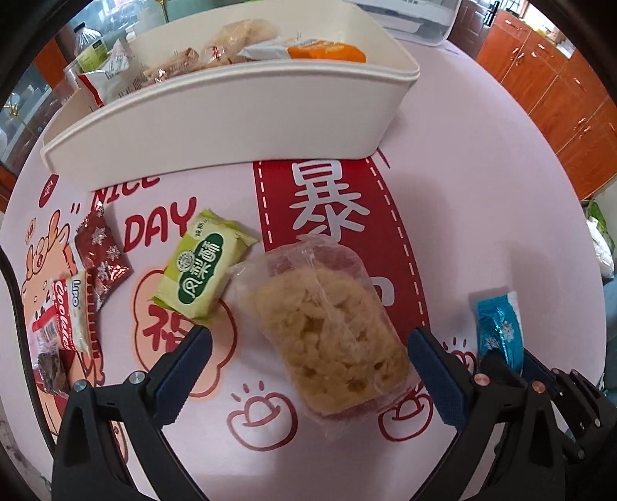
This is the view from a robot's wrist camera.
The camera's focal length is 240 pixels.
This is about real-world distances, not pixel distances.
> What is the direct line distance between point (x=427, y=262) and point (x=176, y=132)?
Around 19 centimetres, point to point.
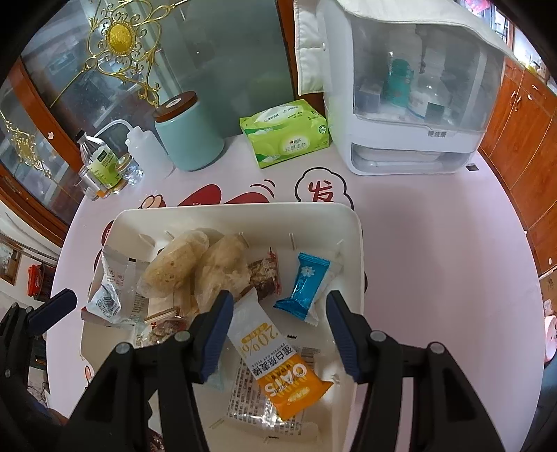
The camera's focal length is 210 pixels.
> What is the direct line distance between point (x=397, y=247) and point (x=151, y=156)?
Around 45 centimetres, point to point.
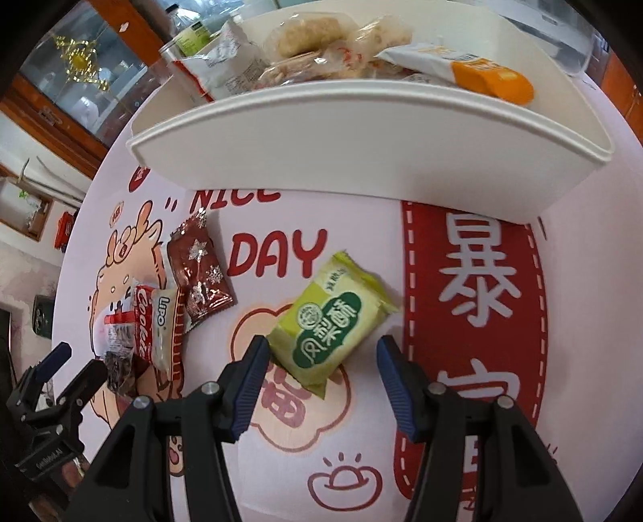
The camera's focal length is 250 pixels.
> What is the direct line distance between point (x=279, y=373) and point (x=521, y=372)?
Around 14 centimetres, point to point.
